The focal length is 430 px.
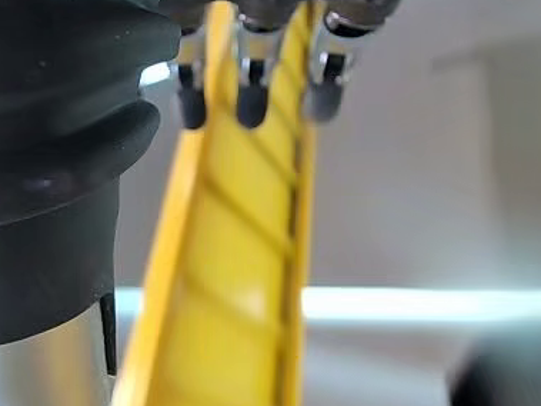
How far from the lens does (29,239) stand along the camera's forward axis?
5.6 centimetres

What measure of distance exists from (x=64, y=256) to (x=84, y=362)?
0.022m

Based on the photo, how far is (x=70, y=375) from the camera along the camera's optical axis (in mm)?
70

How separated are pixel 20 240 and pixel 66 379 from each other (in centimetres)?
2.8

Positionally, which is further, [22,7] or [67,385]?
[67,385]

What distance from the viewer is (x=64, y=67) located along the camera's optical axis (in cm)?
4.6

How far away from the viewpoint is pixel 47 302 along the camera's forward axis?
0.064 metres

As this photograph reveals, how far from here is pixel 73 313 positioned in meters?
0.068

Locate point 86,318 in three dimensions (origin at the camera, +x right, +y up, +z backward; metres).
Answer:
(-0.031, -0.019, -0.070)

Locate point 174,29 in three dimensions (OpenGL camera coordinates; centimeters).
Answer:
(-1.4, 2.7, -6.3)

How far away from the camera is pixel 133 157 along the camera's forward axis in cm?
6.2

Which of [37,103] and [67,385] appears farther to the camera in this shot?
[67,385]

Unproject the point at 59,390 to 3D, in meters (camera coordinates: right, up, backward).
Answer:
(-0.035, -0.031, -0.069)

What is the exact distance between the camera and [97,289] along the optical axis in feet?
0.233

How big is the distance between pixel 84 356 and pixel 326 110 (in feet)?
0.463

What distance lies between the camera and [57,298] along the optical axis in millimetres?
64

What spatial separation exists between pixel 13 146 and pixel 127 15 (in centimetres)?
2.2

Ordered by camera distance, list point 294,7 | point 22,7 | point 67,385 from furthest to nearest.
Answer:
point 294,7 > point 67,385 > point 22,7

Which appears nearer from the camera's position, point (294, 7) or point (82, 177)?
point (82, 177)

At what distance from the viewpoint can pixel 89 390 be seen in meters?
0.075

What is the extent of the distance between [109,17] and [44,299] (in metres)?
0.043

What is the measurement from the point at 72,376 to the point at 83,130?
4.3 cm

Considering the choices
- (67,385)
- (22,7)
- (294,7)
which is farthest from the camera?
(294,7)
